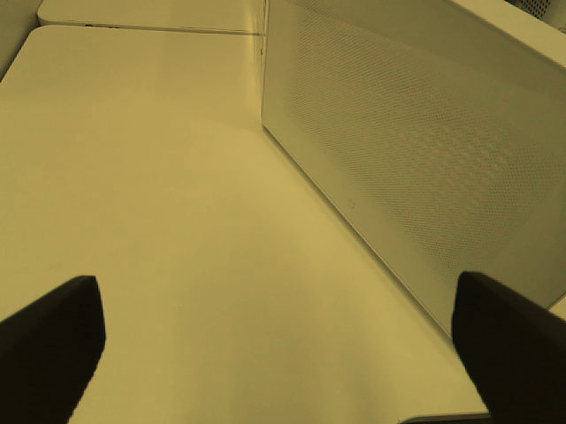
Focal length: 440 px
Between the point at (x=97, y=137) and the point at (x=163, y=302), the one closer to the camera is the point at (x=163, y=302).
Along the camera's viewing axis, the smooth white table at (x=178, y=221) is 43.9 centimeters out.
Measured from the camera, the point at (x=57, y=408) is 9.8 centimeters away.
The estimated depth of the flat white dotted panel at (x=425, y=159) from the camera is 32.4 centimeters.
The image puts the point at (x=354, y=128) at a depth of 38.2 centimeters.
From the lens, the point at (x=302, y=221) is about 44.8 centimeters away.
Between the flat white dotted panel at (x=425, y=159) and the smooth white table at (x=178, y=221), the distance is 24.6 centimeters.
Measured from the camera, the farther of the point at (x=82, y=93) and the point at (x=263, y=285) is the point at (x=82, y=93).
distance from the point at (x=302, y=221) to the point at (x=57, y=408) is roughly 35.8 centimeters
